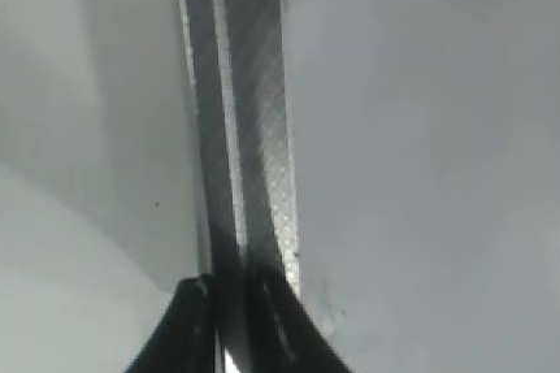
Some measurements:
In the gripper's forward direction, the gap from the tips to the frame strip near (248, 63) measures 17 millimetres.
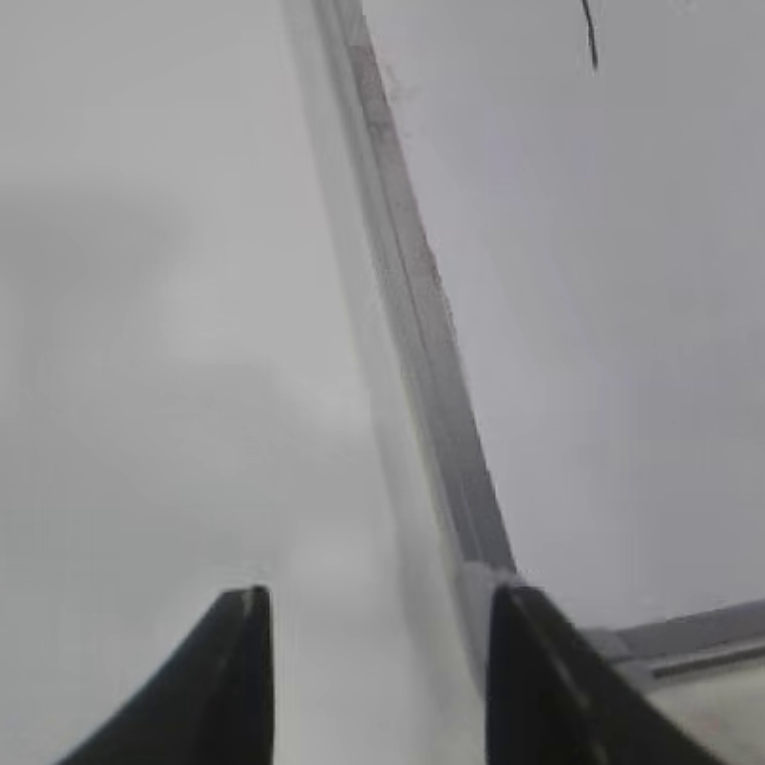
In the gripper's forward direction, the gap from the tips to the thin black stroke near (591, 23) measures 345 millimetres.
